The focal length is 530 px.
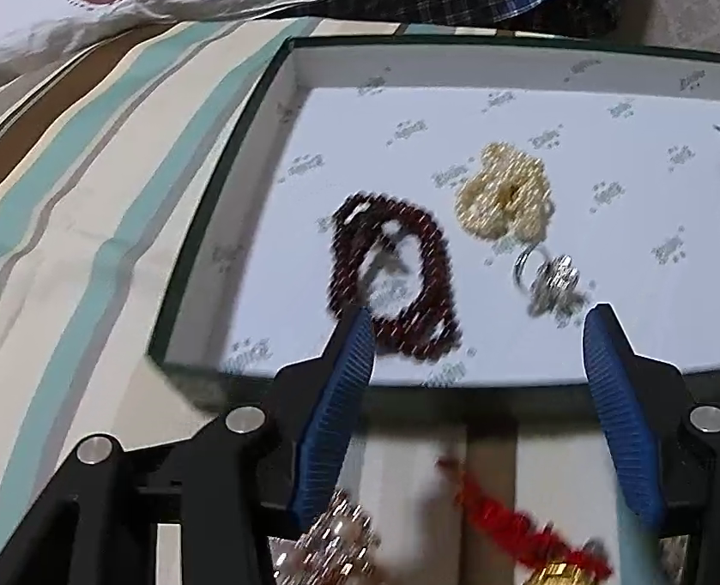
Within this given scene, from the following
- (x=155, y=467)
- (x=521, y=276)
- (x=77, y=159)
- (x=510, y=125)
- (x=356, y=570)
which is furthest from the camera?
(x=77, y=159)

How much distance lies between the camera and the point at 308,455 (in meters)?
0.076

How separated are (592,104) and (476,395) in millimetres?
208

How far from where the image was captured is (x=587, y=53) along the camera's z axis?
0.843ft

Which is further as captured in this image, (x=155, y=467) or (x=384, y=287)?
(x=384, y=287)

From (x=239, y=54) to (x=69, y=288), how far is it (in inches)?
8.52

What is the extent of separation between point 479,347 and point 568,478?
58mm

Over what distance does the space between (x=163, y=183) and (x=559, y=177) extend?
0.659ft

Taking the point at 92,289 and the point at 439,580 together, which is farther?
the point at 92,289

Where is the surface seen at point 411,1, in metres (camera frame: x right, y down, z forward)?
(0.055, -0.378, 0.616)

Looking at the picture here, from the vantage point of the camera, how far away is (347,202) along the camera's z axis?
219mm

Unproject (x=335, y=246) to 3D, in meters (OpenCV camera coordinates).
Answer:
(-0.009, -0.018, 0.205)

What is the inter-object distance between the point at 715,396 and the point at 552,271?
0.080 metres

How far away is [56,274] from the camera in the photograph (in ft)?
0.747

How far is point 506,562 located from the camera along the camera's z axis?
0.143 m

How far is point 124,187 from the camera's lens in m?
0.261

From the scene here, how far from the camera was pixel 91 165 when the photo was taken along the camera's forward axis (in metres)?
0.276

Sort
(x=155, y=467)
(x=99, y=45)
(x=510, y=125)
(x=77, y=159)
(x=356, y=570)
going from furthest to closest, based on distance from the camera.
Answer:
(x=99, y=45) > (x=77, y=159) > (x=510, y=125) > (x=356, y=570) > (x=155, y=467)

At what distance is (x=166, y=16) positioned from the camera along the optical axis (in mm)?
447

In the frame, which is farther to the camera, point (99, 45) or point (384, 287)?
point (99, 45)

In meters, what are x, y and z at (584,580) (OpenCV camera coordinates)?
(0.058, 0.087, 0.128)

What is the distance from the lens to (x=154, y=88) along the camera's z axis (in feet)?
1.063

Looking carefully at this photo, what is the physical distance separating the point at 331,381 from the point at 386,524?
86 millimetres
